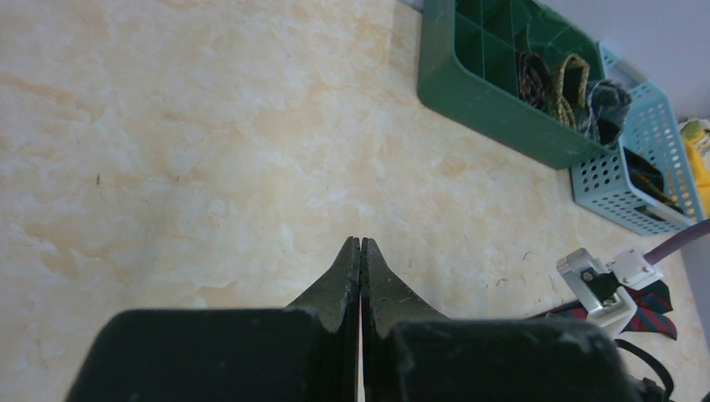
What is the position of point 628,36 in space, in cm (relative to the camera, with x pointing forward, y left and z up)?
(59.7, -44.7, 27.5)

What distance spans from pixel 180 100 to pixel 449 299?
1.100 ft

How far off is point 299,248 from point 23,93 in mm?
245

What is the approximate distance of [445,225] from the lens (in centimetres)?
42.6

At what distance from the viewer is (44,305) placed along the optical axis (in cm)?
24.0

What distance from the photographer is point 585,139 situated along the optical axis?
1.573 ft

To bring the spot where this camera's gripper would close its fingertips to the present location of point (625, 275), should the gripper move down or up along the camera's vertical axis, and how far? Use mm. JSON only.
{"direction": "down", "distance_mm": 27}

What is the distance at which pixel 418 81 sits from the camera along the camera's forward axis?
0.478m

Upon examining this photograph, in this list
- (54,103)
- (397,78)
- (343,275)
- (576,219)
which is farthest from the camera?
(576,219)

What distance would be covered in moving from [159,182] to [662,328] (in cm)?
69.7

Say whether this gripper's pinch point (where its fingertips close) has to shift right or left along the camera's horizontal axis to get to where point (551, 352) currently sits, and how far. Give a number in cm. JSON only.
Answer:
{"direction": "right", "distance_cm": 1.7}

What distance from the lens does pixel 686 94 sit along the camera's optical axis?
68.9cm

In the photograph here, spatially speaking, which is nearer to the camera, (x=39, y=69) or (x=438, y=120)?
(x=39, y=69)

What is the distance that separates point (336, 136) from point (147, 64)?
18.9 cm

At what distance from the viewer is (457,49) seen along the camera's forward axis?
1.653 feet

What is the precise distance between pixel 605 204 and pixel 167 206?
585mm

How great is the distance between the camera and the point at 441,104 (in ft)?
1.526

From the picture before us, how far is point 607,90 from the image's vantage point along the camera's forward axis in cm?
52.0

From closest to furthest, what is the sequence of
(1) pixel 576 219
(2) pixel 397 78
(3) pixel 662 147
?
(2) pixel 397 78
(1) pixel 576 219
(3) pixel 662 147

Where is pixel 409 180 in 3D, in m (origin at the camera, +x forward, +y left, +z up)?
(0.422, -0.056, 0.024)

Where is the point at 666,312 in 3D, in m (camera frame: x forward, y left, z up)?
(0.564, -0.482, -0.176)

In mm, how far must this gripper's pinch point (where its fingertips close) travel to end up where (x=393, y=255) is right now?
235

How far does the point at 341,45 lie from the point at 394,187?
0.625ft

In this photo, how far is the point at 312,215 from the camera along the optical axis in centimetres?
35.2

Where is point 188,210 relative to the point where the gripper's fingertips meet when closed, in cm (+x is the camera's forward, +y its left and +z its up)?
(15.2, 14.4, 1.1)

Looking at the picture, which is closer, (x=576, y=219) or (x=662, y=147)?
(x=576, y=219)

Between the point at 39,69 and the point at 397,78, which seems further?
the point at 397,78
